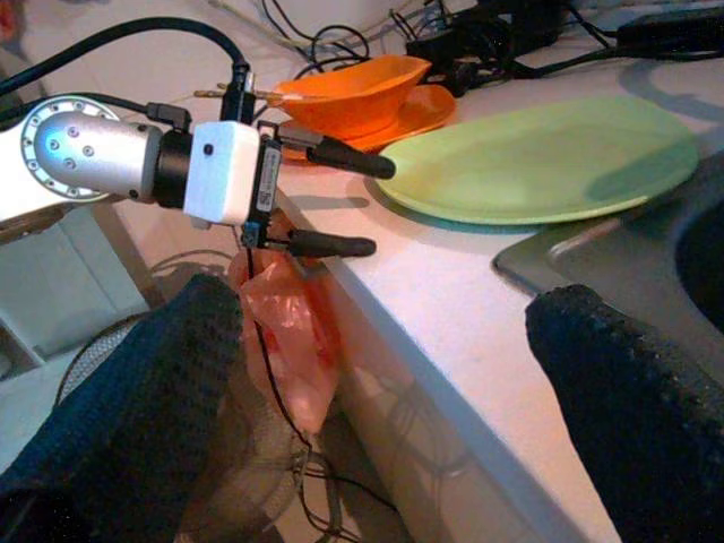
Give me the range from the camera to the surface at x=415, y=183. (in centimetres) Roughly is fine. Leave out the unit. 36
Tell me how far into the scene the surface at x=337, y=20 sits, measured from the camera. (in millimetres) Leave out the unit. 779
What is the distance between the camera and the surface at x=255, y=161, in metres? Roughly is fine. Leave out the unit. 0.23
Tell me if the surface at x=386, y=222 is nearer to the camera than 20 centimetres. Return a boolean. false
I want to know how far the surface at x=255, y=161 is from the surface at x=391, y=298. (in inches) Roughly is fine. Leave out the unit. 4
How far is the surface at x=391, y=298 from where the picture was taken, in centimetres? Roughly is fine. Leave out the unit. 26
